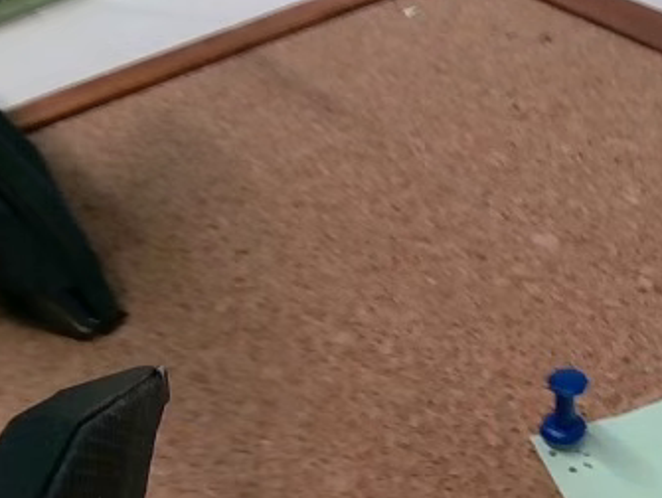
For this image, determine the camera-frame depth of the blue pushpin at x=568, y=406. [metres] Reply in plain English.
0.126 metres.
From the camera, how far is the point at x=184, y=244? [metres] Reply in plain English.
Estimated at 0.195 metres.
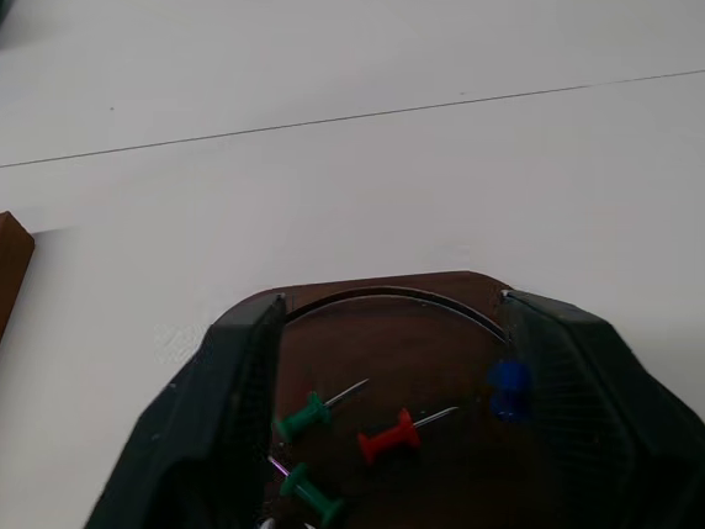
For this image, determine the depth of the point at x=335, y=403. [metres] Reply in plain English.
0.141 metres.
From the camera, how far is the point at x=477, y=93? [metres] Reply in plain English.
Estimated at 0.238 metres.
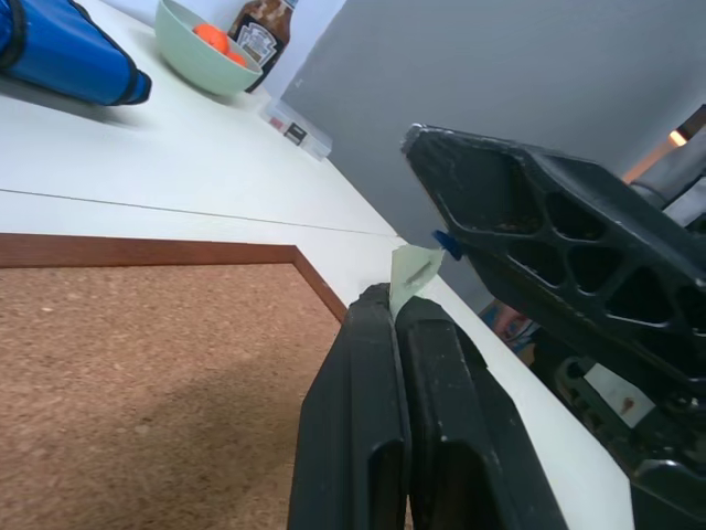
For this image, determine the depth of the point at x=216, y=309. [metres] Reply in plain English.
0.231 metres.
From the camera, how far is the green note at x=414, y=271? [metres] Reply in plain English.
Estimated at 0.099 metres.
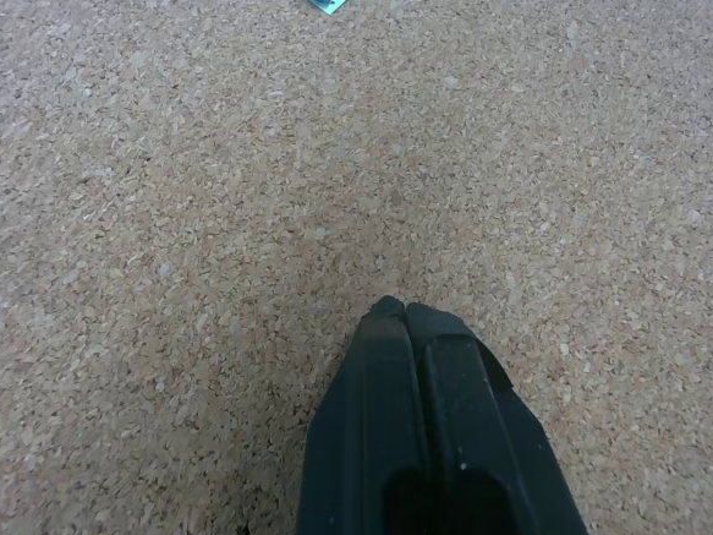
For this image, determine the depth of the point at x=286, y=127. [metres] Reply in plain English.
0.130 metres.
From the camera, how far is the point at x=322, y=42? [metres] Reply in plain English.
Estimated at 0.144 metres.
